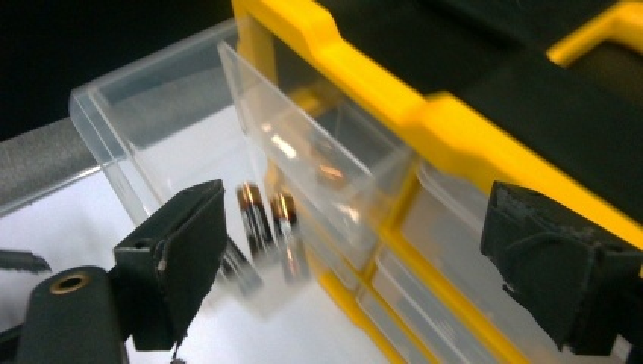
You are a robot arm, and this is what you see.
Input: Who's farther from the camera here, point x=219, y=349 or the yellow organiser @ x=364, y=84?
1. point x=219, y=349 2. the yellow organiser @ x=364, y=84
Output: 1
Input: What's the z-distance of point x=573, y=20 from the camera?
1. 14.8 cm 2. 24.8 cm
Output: 1
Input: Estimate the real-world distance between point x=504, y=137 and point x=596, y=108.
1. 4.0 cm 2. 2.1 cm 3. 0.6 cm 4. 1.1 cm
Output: 1
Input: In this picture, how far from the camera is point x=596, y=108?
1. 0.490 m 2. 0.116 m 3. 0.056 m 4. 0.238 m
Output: 2
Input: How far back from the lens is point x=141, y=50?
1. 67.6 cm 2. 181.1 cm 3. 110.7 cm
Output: 3
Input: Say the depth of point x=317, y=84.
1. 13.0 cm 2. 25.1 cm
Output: 2
